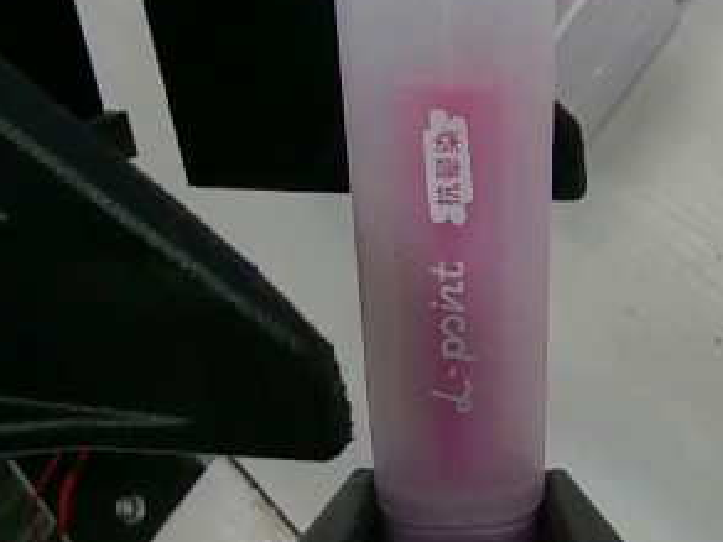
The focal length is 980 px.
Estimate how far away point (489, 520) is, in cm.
12.8
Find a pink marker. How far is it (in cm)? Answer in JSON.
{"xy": [449, 219], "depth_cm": 10.6}
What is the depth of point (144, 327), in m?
0.09
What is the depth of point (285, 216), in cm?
46.4
